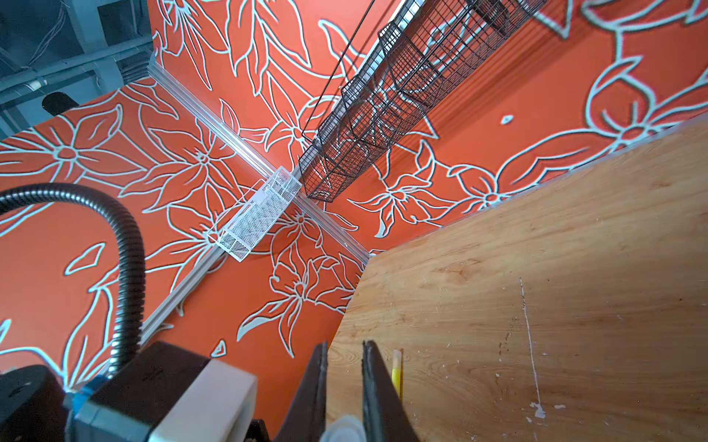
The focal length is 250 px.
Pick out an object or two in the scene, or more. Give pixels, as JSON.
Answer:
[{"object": "yellow pen", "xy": [397, 371]}]

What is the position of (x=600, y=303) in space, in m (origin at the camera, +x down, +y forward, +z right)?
(0.097, 0.286, 0.295)

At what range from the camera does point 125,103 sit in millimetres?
735

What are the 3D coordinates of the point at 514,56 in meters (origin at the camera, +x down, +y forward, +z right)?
(-0.238, 0.399, 0.272)

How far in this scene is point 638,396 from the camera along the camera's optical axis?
222mm

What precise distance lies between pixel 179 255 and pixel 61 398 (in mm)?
613

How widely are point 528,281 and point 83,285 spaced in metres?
0.89

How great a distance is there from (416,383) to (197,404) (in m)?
0.42

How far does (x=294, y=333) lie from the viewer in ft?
2.46

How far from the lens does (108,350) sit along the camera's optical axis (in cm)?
54.2

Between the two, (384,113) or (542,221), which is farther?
(384,113)

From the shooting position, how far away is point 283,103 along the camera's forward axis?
0.67 m

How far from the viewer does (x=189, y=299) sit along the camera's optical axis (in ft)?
2.13

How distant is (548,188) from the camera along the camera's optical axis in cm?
45.5

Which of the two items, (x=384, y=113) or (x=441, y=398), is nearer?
(x=441, y=398)

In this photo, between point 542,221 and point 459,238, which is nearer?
point 542,221

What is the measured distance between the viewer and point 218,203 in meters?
0.77

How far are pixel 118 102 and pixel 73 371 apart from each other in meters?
0.66
